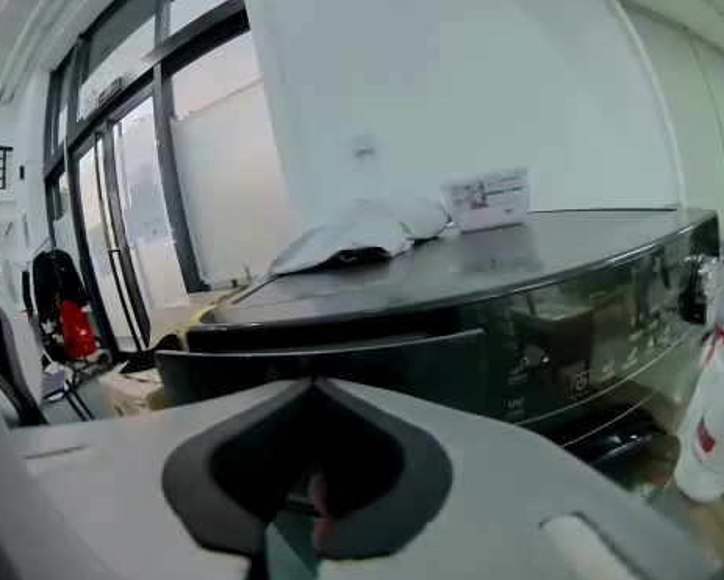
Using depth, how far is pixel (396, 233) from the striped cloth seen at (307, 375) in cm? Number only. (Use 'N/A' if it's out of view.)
N/A

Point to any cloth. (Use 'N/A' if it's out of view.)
(354, 239)

